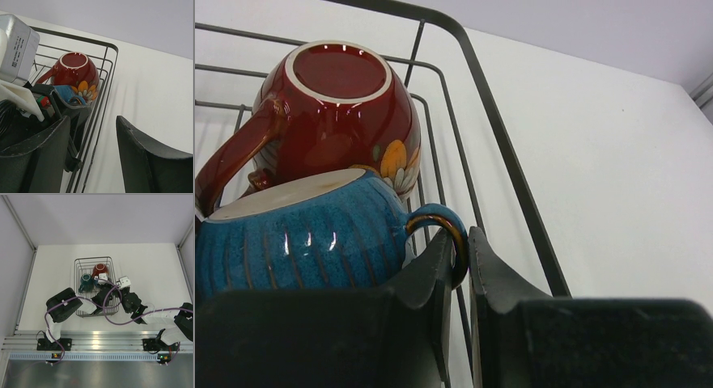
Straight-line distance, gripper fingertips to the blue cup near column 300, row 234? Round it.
Approx. 7 centimetres.
